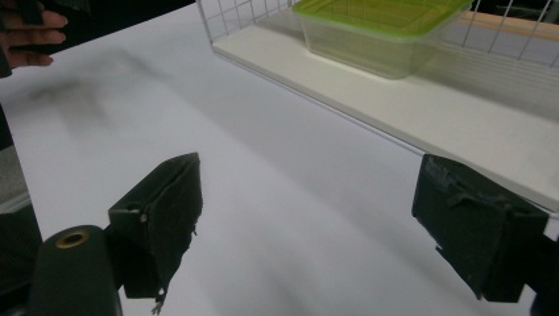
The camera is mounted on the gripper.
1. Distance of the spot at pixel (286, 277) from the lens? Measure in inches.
around 6.9 in
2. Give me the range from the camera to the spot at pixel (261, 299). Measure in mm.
around 168 mm
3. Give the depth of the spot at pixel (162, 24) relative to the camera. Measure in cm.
around 50.9 cm
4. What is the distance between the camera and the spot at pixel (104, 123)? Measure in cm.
around 31.5 cm
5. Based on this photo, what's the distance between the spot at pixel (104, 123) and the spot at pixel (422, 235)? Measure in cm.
around 32.6 cm
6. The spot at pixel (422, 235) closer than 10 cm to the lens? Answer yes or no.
no
